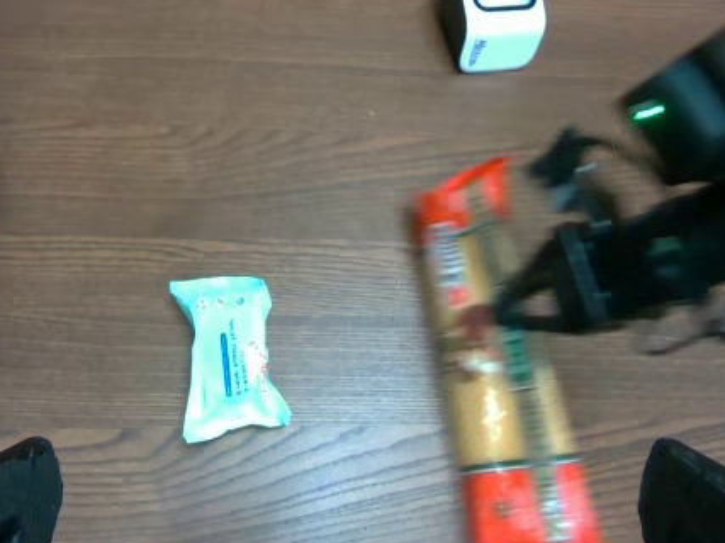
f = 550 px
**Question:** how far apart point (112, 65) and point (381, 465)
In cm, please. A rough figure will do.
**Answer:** 46

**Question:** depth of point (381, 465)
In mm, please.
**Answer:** 425

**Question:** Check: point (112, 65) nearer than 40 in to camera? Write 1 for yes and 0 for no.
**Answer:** 1

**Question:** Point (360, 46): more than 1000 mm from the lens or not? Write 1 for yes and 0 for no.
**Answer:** 0

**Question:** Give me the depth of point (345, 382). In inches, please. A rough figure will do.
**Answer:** 18

